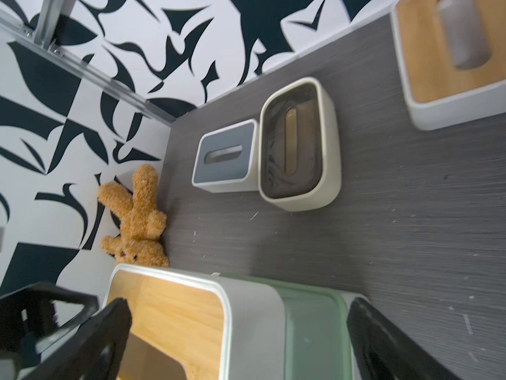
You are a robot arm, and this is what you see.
For the fingers to line up with the dark lid at pixel (291, 136), the hand should shift 77 mm to the right.
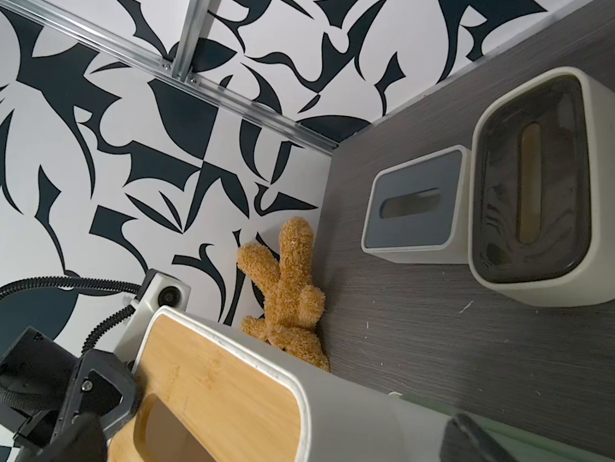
For the fingers to line up with the dark lid at pixel (532, 175), the hand should shift 235 mm to the right.
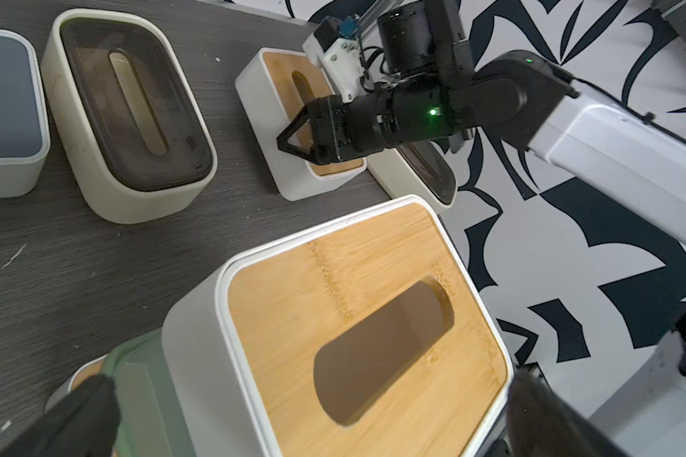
For the fingers to line up with the bamboo-lidded white box at pixel (336, 356), the hand should shift 15 mm to the right.
